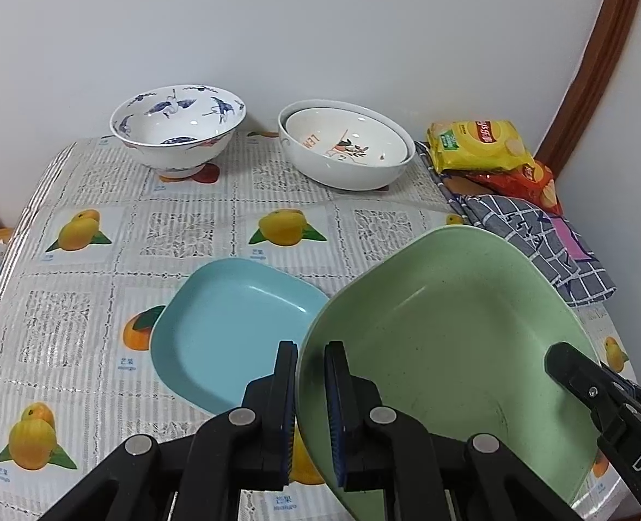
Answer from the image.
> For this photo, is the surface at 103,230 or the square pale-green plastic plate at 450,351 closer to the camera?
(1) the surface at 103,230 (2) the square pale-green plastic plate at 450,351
(2)
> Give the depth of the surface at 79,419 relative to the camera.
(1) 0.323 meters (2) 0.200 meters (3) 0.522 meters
(2)
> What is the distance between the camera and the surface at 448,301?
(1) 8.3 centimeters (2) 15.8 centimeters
(2)
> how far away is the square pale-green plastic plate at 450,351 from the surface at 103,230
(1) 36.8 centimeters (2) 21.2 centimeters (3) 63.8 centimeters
(1)
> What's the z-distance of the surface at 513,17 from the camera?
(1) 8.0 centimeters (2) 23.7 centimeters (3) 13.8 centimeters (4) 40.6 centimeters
(4)
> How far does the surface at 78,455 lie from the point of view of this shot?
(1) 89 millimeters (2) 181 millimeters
(2)
